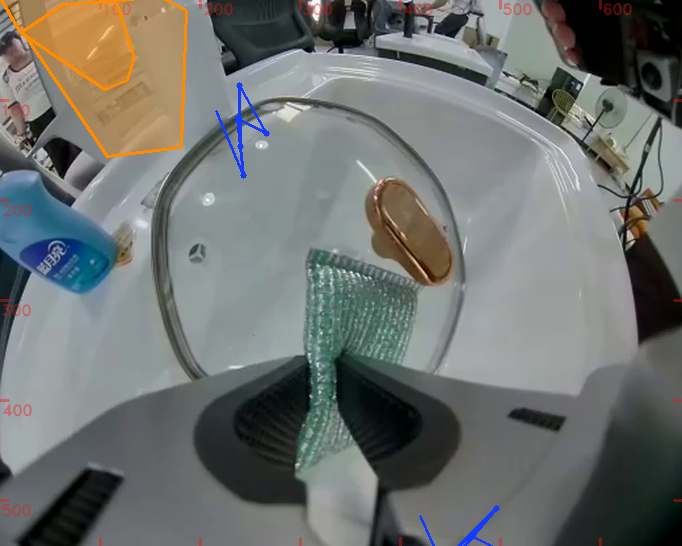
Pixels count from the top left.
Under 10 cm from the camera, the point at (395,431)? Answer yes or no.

yes

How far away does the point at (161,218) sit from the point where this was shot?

~9.8 cm

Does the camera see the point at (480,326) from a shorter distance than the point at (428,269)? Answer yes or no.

no

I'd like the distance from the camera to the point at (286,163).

~19.8 cm

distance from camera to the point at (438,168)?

~25.1 cm

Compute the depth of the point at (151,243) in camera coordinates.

~9.3 cm

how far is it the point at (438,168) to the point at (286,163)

~20.9 cm

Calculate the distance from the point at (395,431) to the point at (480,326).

~20.4 cm

